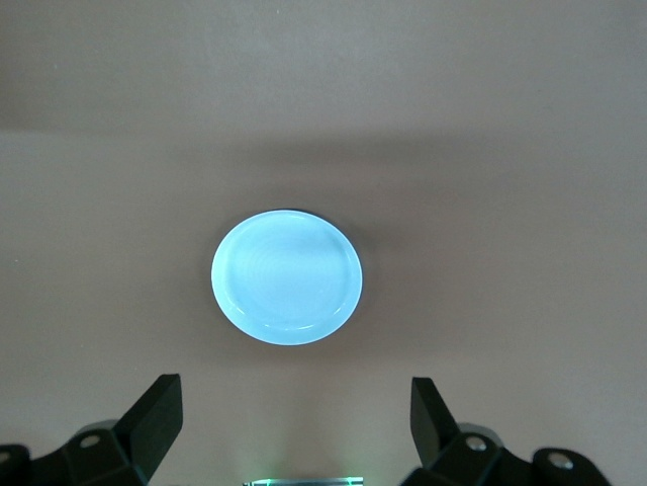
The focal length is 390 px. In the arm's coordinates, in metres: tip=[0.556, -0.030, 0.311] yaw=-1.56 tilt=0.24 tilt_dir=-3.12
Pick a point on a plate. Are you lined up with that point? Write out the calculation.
Plate: pixel (288, 276)
Where the gripper would land: (313, 200)
Error right in the picture ≈ -0.033 m
Error up in the picture ≈ -0.099 m
Picture right, in the arm's axes = (cos(yaw), sin(yaw)) = (cos(-1.56), sin(-1.56)) = (0.011, -1.000)
Picture up, in the arm's axes = (-sin(yaw), cos(yaw)) = (1.000, 0.011)
Move = error right × picture right + error up × picture up = -0.033 × (0.011, -1.000) + (-0.099) × (1.000, 0.011) = (-0.099, 0.032) m
New position = tip + move = (0.556, -0.030) + (-0.099, 0.032) = (0.457, 0.002) m
Length of the move = √((-0.099)² + 0.032²) = 0.104 m
Lined up (within 0.02 m)? 0.104 ≥ 0.02, so no
